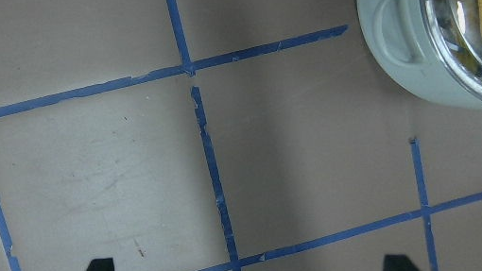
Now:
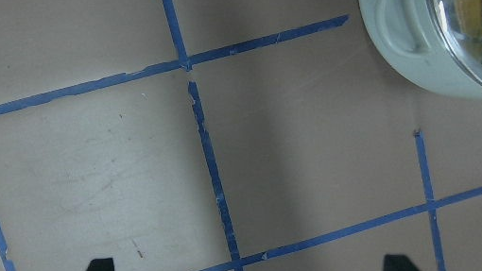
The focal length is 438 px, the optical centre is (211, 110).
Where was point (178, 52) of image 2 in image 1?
[182, 57]
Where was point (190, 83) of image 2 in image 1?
[193, 88]
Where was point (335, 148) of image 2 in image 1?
[332, 154]
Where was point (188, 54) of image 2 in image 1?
[192, 59]
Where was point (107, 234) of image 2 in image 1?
[109, 233]
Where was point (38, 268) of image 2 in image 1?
[41, 265]
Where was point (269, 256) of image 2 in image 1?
[267, 257]
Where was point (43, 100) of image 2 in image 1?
[50, 101]
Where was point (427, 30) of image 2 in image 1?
[422, 42]
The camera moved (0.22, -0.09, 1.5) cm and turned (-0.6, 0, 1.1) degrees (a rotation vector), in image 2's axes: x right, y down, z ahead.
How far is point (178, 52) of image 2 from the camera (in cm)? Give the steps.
In image 1: (182, 57)
Lens distortion: small
Corrected for the turn = (182, 57) rotated by (0.6, 0, -1.1) degrees = (181, 53)
Shift in x = 181 - 178 = 3 px, too small to triangulate
Depth by eye ≈ 45.8 cm
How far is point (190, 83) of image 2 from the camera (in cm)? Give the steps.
In image 1: (193, 88)
Lens distortion: small
Corrected for the turn = (193, 88) rotated by (0.6, 0, -1.1) degrees = (193, 84)
Shift in x = 193 - 190 = 3 px, too small to triangulate
Depth by eye ≈ 46.4 cm
